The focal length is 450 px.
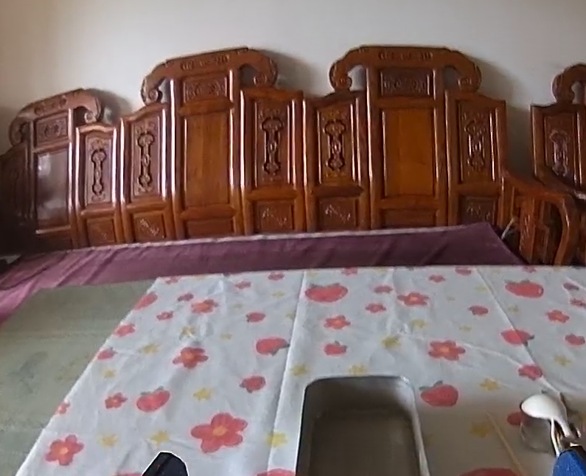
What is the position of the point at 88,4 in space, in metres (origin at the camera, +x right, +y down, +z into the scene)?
(-0.880, -1.005, 1.579)

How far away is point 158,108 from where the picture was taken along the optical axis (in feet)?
5.318

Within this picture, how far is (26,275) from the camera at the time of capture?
1.463 metres

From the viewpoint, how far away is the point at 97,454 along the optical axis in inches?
18.76

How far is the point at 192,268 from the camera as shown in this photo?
1.340m

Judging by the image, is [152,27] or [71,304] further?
[152,27]

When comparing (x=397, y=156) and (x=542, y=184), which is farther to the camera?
(x=397, y=156)

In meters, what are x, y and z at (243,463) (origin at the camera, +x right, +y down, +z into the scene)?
(-0.061, 0.241, 0.451)

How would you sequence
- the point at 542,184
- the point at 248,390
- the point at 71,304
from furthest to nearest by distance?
the point at 542,184 → the point at 71,304 → the point at 248,390

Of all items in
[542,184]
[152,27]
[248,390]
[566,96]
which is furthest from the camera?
[152,27]

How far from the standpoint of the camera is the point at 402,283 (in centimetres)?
84.8

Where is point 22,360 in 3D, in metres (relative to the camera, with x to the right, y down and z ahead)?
(-0.510, 0.193, 0.710)

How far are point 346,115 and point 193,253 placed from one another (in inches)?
27.18

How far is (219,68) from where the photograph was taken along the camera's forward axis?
5.122 ft

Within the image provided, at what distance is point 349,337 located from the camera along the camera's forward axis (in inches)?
26.76

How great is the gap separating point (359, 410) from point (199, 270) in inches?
34.86

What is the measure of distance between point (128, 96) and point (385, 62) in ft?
3.203

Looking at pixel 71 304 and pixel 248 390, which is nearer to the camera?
pixel 248 390

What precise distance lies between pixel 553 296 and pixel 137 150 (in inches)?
58.32

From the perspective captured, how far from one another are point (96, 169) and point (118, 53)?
471 mm

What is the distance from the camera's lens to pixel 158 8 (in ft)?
5.118

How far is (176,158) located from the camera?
1629mm

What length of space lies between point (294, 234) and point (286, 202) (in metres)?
0.128
